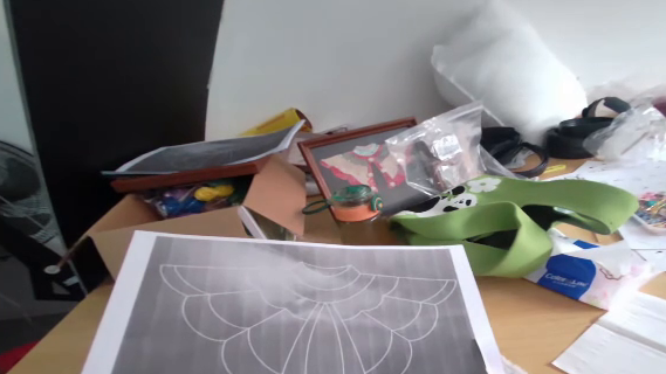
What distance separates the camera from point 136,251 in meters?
0.306

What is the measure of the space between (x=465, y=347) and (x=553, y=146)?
2.470 ft

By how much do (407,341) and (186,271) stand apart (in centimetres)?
19.8

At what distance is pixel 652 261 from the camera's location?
412 mm

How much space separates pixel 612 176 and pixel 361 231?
520mm

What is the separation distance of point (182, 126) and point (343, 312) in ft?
3.015

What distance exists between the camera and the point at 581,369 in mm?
281

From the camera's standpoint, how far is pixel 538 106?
0.879 m

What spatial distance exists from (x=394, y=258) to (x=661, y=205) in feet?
1.544

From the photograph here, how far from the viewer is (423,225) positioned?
1.600 feet

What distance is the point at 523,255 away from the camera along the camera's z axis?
1.259ft

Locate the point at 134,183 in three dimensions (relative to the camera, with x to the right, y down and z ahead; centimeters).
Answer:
(-29.3, 0.2, 62.3)

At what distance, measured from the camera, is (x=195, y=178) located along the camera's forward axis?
1.993 feet

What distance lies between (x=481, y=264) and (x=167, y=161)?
577 millimetres

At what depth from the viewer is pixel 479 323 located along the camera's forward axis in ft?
0.922

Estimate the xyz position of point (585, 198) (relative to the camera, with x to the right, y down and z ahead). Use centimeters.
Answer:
(29.8, 1.4, 40.6)

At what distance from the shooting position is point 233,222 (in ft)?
1.533

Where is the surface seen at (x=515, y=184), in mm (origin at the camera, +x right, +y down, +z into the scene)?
(269, -7, 527)
